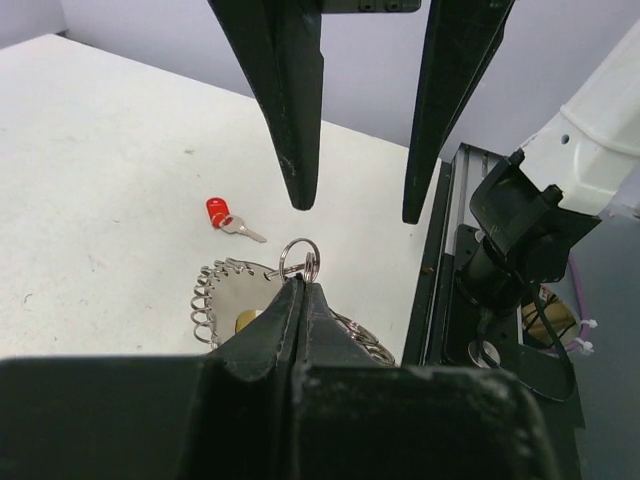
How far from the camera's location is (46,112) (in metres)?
0.514

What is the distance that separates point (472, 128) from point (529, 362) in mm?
378

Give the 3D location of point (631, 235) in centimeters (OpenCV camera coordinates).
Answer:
(43.7, -1.3, 54.1)

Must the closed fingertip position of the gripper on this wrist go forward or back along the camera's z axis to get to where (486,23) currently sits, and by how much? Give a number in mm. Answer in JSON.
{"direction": "back", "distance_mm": 56}

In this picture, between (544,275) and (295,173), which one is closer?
(295,173)

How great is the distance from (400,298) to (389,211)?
133 mm

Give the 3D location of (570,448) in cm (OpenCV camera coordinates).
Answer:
(20.5, 16.5, 31.5)

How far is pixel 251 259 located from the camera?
39.9 centimetres

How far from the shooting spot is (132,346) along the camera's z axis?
314 millimetres

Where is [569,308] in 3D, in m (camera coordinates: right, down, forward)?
(0.275, 0.070, 0.426)

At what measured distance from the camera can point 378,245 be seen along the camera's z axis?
44.3 cm

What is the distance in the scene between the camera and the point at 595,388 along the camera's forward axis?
1.178 feet

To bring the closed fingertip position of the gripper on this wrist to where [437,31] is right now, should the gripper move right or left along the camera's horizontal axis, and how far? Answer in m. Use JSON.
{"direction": "right", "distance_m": 0.035}

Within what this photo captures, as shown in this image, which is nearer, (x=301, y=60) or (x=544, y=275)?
(x=301, y=60)

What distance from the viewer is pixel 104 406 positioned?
0.103 feet

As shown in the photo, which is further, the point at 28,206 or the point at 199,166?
the point at 199,166

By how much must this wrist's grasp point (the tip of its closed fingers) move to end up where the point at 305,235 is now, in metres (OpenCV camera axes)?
(-0.009, -0.027, 0.285)

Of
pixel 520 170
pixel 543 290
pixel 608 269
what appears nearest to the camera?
pixel 520 170

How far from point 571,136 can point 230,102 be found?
482mm

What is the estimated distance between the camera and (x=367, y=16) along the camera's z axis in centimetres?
54.6

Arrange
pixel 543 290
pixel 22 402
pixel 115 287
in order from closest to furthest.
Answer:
pixel 22 402 < pixel 115 287 < pixel 543 290

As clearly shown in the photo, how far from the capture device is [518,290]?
369 millimetres

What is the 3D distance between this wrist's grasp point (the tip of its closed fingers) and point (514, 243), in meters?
0.225

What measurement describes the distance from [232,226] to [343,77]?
33.4cm

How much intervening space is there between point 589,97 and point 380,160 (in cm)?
31.4

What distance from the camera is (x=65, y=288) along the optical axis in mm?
340

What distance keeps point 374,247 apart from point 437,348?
0.429 feet
